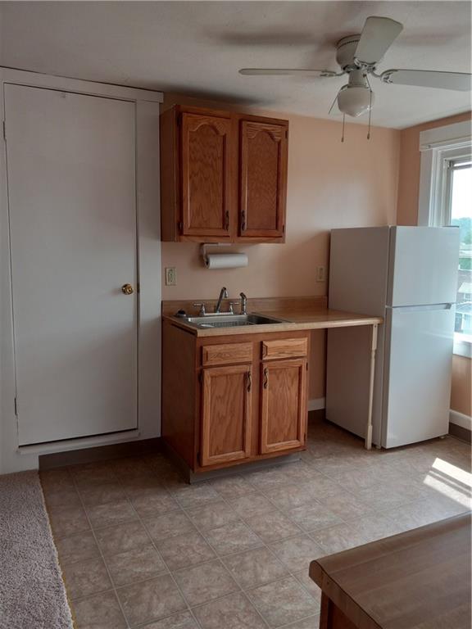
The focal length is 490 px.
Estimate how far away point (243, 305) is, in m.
3.337
